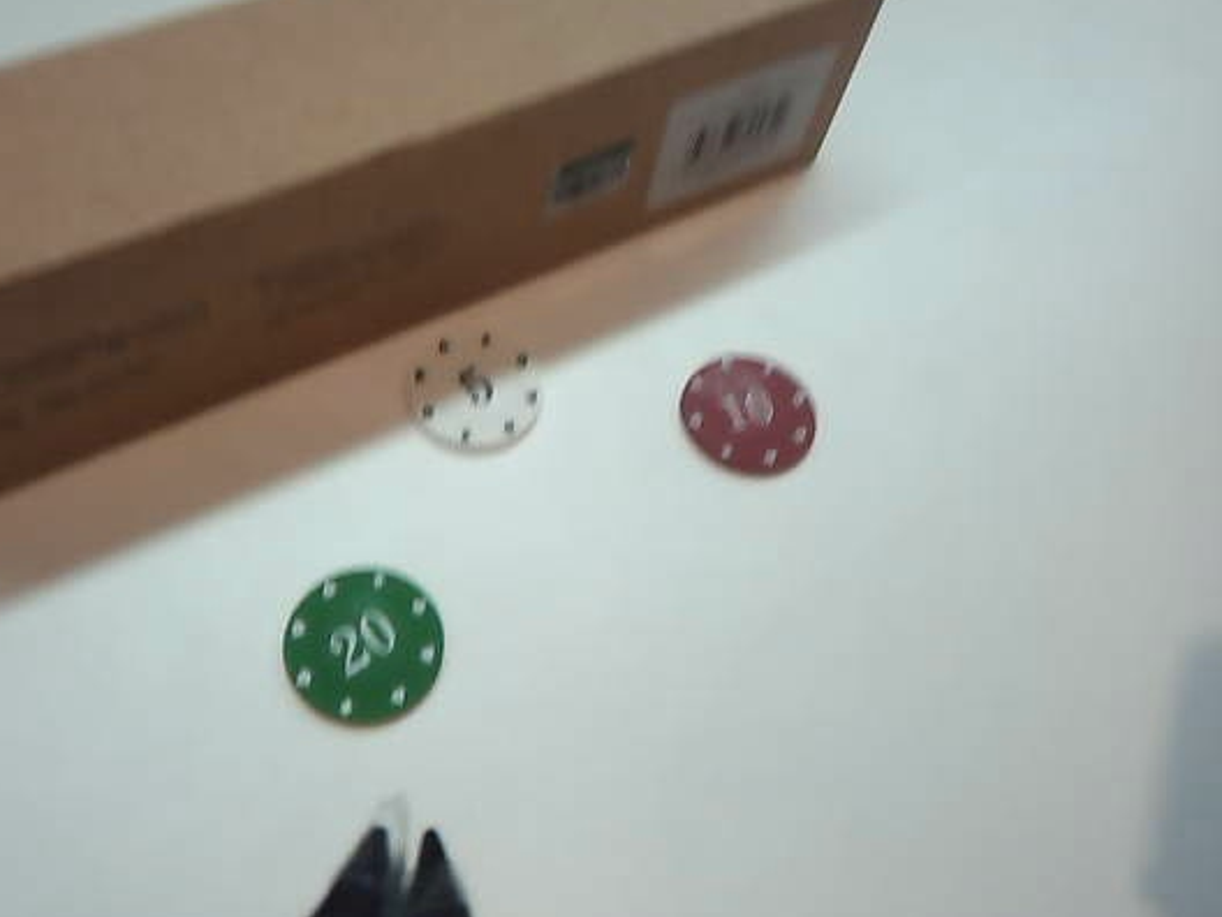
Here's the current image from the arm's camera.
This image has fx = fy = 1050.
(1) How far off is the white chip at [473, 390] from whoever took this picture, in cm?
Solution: 29.4
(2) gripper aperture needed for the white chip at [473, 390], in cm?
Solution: 3.6
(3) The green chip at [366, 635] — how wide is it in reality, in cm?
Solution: 3.8
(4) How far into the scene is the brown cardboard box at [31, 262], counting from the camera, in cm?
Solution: 21.9
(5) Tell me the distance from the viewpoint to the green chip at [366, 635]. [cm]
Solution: 25.4
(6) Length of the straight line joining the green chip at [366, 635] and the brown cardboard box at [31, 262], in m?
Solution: 0.112
